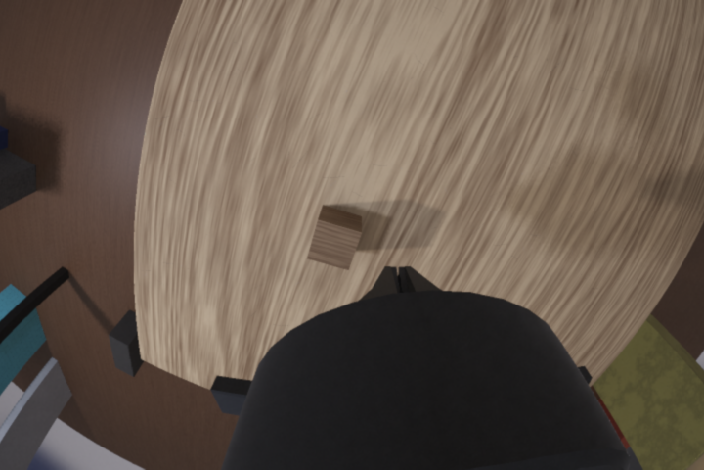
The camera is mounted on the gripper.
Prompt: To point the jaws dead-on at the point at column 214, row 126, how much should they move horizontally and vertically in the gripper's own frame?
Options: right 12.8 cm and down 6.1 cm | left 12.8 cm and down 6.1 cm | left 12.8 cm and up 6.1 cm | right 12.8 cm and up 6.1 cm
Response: left 12.8 cm and up 6.1 cm

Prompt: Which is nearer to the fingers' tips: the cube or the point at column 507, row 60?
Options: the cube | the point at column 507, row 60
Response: the cube

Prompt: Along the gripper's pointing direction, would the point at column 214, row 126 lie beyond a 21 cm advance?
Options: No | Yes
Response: No

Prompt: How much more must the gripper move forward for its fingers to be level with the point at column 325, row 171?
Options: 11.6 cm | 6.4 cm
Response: 11.6 cm

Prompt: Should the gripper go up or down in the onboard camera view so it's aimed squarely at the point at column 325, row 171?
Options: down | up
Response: up

